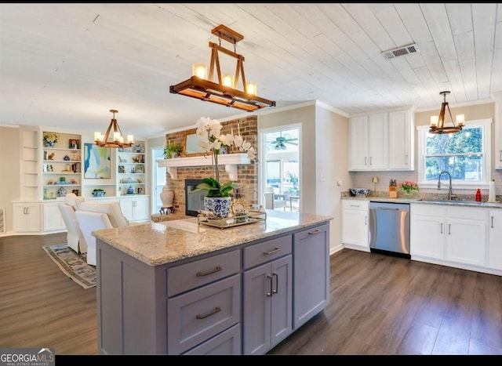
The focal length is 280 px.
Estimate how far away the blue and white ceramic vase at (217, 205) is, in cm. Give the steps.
Edges: (204, 207), (230, 207)
Actual span: about 20.8 cm
Span in pixels = 230 - 204 = 26 px
Depth = focal length * actual span / span in pixels = 280 * 20.8 / 26 = 224.0 cm
